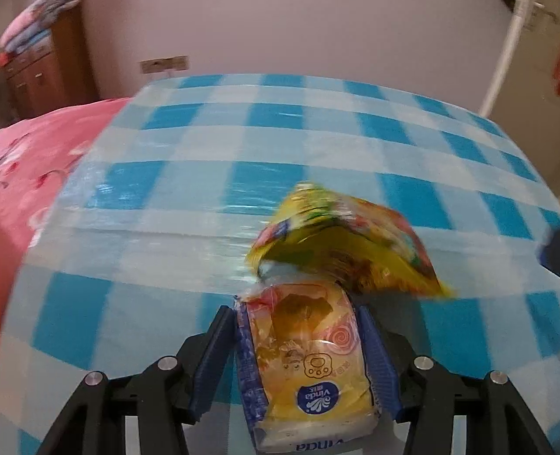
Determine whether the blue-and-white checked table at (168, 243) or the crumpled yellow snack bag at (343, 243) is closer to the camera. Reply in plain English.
Of the two, the blue-and-white checked table at (168, 243) and the crumpled yellow snack bag at (343, 243), the one nearest the camera is the crumpled yellow snack bag.
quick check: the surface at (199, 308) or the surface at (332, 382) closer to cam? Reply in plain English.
Depth-wise, of the surface at (199, 308) and the surface at (332, 382), the nearer is the surface at (332, 382).
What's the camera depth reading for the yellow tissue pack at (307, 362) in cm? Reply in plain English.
The range from the camera to the yellow tissue pack at (307, 362) is 10.0 cm.
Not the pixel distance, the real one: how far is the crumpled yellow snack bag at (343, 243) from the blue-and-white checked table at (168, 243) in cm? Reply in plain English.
The crumpled yellow snack bag at (343, 243) and the blue-and-white checked table at (168, 243) are 10.4 cm apart.
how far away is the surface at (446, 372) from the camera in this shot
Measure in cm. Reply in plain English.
The camera is separated from the surface at (446, 372) by 6.2 cm.
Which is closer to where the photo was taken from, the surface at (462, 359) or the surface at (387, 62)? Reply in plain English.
Of the surface at (462, 359) and the surface at (387, 62), the camera is closer to the surface at (462, 359).
